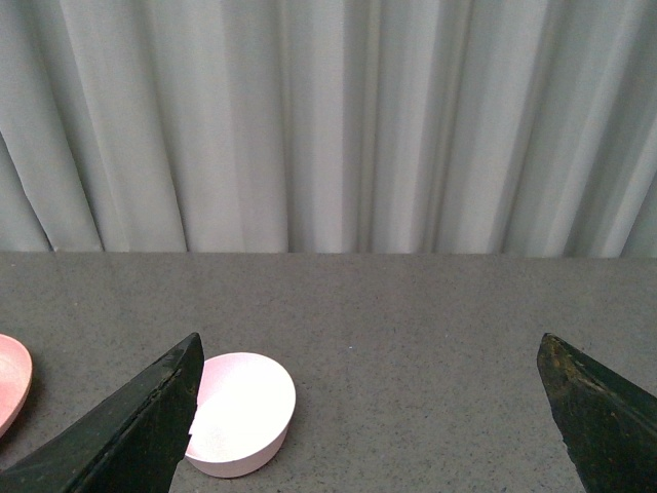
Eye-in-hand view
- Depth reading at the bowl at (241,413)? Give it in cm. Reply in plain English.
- Seen from the camera, the bowl at (241,413) lies at a depth of 42.8 centimetres.
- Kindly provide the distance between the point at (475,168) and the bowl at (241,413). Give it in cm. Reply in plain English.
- Measured in 3D, the distance from the point at (475,168) to the bowl at (241,413) is 50.6 centimetres.
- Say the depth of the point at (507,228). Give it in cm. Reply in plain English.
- From the viewpoint of this photo, the point at (507,228) is 74.6 centimetres away.
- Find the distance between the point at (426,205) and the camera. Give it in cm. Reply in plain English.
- The point at (426,205) is at a depth of 69.6 centimetres.
